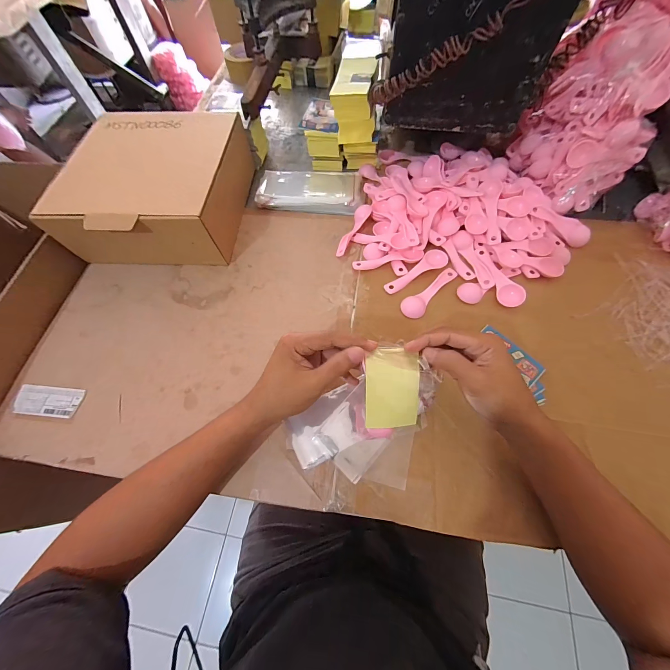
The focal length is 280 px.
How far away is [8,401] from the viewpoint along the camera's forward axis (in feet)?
1.277

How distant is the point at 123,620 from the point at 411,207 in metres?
0.618

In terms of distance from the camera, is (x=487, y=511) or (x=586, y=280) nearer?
(x=487, y=511)

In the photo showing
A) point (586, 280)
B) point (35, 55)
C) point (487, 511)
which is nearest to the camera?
point (487, 511)

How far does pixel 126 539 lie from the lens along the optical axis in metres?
0.275

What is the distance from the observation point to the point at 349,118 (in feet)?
1.549

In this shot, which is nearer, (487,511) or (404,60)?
(487,511)

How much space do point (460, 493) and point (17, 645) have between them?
412mm

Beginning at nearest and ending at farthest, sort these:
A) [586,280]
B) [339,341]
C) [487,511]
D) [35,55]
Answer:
1. [339,341]
2. [487,511]
3. [586,280]
4. [35,55]

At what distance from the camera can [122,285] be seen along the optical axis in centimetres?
47.2

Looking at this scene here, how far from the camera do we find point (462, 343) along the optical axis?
0.296 meters

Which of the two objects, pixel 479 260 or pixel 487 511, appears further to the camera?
pixel 479 260

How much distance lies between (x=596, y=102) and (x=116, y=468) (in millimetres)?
817

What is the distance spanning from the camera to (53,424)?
1.232ft

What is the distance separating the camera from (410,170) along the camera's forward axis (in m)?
0.530

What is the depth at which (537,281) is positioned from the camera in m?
0.432

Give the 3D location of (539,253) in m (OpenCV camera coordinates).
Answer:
(0.320, -0.128, 0.442)

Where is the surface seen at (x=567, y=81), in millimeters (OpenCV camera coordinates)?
(343, -373, 416)

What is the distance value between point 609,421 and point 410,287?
0.303 m

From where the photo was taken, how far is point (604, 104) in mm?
400

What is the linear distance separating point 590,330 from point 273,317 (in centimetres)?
45.2

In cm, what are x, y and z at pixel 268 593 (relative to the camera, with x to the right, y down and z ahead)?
(-9.9, 38.6, 42.2)

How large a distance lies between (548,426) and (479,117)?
445mm
